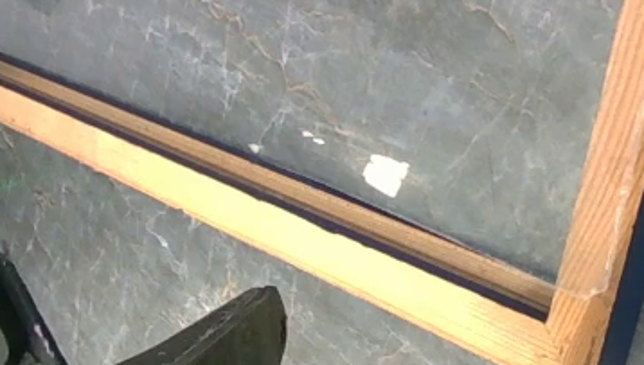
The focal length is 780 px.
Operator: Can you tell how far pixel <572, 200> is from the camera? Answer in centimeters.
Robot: around 18.7 centimetres
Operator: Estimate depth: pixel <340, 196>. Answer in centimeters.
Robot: around 24.3 centimetres
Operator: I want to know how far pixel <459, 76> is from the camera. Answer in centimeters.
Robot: around 20.9 centimetres
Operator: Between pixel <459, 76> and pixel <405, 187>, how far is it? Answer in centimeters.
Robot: around 3.6 centimetres
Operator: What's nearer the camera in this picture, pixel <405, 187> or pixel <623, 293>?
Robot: pixel <623, 293>
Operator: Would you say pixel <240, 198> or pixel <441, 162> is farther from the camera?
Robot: pixel <240, 198>
